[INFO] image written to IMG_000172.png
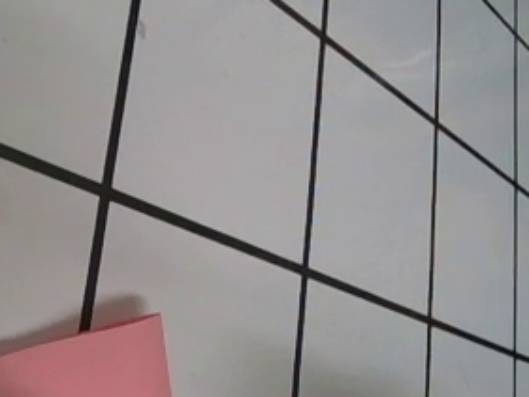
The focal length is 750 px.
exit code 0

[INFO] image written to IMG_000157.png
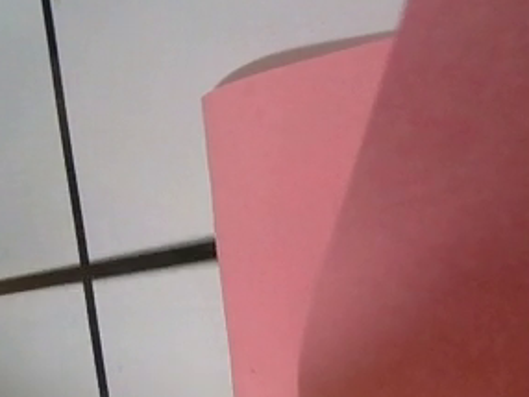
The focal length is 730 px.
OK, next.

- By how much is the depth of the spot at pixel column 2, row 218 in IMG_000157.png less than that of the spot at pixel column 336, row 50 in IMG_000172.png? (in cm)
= 14.5
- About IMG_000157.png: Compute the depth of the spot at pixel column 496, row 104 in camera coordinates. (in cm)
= 7.3
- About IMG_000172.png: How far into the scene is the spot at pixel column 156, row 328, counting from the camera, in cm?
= 22.3
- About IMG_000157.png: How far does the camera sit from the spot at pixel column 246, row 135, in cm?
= 10.4
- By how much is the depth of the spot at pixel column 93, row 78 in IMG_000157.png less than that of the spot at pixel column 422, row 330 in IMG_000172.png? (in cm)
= 21.1
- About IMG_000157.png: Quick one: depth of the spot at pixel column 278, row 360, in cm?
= 10.1
